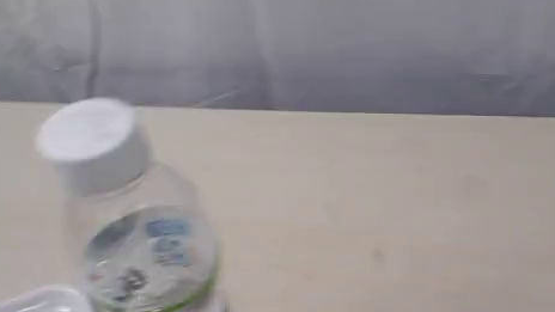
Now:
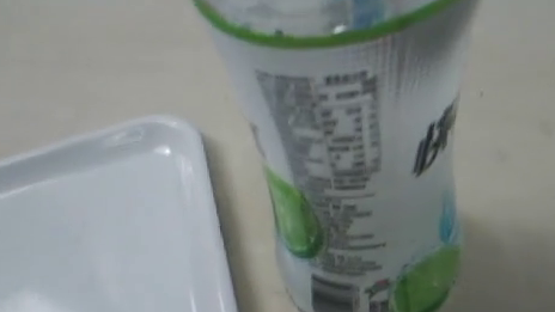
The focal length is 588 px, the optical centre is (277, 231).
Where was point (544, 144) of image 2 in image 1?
[306, 282]
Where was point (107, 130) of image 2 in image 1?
[19, 298]
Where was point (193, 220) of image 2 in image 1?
out of view
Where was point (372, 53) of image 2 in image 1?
out of view
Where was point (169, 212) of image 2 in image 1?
out of view
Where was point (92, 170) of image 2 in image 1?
out of view
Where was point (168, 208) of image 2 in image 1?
out of view
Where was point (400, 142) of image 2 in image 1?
out of view
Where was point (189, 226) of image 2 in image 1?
out of view
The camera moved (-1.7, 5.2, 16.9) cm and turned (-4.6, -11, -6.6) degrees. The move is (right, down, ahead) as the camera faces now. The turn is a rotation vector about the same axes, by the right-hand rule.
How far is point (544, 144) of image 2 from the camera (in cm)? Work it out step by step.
Same point in image 1: (306, 282)
Lens distortion: small
Corrected for the turn = (306, 282) rotated by (4.6, 11, 6.6) degrees = (418, 245)
Shift in x = 418 - 544 = -126 px
Pixels from centre = 418 - 277 = 141 px
Depth = (focal length * move right - pixels from centre * move ahead) / shift = (588 * (-1.7) - 141 * 16.9) / (-126) = (-999.6 - 2382.9) / (-126) = -3382.5 / (-126) = 26.8 cm
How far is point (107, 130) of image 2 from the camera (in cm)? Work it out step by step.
Same point in image 1: (19, 298)
Lens distortion: small
Corrected for the turn = (19, 298) rotated by (4.6, 11, 6.6) degrees = (142, 226)
Shift in y = 226 - 130 = 96 px
Pixels from centre = 226 - 231 = -5 px
Depth = (focal length * move down - pixels from centre * move ahead) / shift = (588 * 5.2 - (-5) * 16.9) / 96 = (3057.6 - (-84.5)) / 96 = 3142.1 / 96 = 32.7 cm
